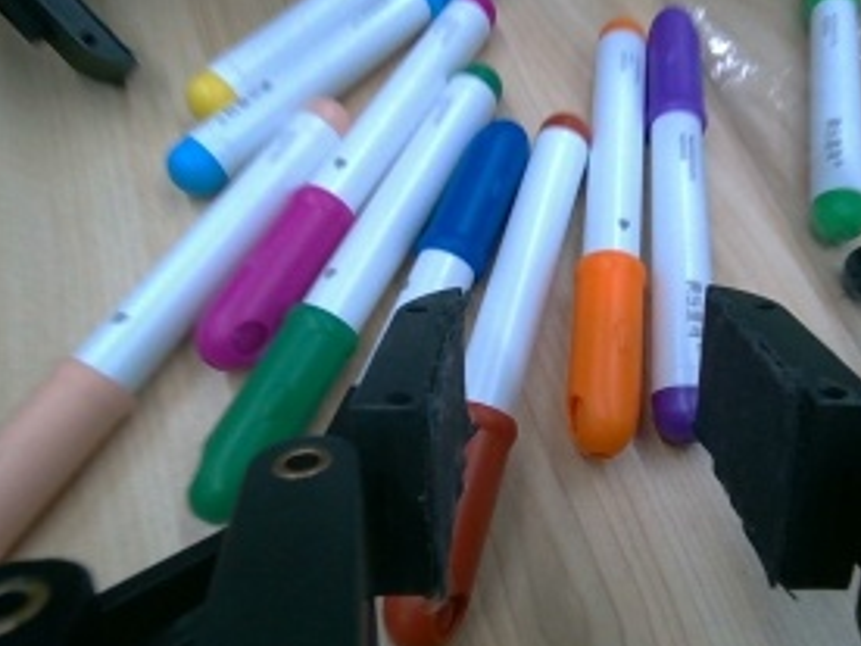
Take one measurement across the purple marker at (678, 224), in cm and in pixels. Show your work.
Real size: about 1.3 cm
Opposite edges: (654, 225), (707, 224)
Size in pixels = sqrt((707 - 654)^2 + (225 - 224)^2) = 53 px
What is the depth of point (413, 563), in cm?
7.5
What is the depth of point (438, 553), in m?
0.076
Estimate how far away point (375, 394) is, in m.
0.074
